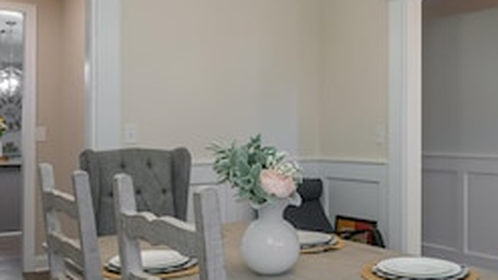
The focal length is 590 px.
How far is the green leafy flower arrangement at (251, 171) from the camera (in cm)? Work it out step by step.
Opposite edges: (213, 171), (300, 171)
Physical size ≈ 27.2 cm
Size in the image = 300 - 213 = 87 px
Distance = focal length * physical size / size in the image = 590 * 27.2 / 87 = 184.5 cm
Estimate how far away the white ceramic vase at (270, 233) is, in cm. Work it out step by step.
Opposite edges: (272, 199), (272, 275)
Physical size ≈ 24.0 cm
Size in the image = 275 - 199 = 76 px
Distance = focal length * physical size / size in the image = 590 * 24.0 / 76 = 186.3 cm
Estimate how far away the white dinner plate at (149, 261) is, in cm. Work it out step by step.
Opposite edges: (106, 263), (194, 263)
Physical size ≈ 28.8 cm
Size in the image = 194 - 106 = 88 px
Distance = focal length * physical size / size in the image = 590 * 28.8 / 88 = 193.1 cm
